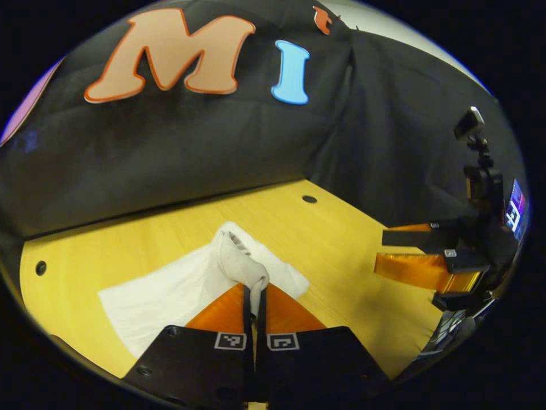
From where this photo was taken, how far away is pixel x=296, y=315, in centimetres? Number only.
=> 8.7
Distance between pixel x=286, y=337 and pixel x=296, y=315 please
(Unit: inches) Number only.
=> 1.0
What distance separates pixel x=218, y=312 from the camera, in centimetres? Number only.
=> 8.5
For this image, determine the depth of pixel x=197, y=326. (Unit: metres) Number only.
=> 0.068
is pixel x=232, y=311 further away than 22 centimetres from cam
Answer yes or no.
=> No.
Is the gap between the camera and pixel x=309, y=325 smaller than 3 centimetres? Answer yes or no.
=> No.
